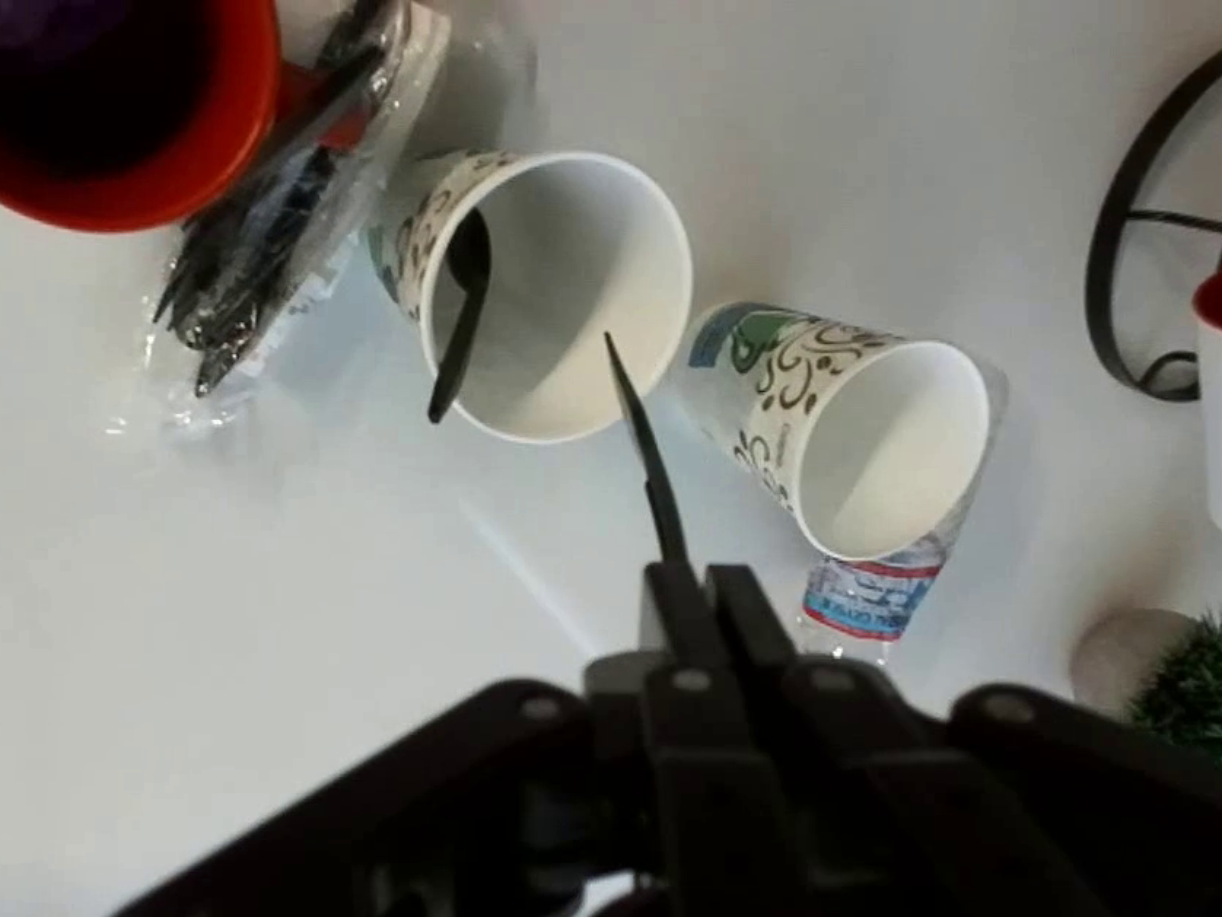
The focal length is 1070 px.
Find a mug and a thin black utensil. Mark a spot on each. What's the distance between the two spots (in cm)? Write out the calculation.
Mug: pixel (824, 381), depth ~ 38.3 cm
Thin black utensil: pixel (474, 264), depth ~ 37.5 cm
Difference in the image plane ~ 13.1 cm
Depth difference = 38.3 - 37.5 = 0.8 cm
Distance = sqrt(difference in the image plane**2 + depth difference**2) = sqrt(13.1**2 + 0.8**2) = 13.1 cm
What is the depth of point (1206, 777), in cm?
10.9
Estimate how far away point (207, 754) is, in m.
0.471
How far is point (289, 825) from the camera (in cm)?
10.1
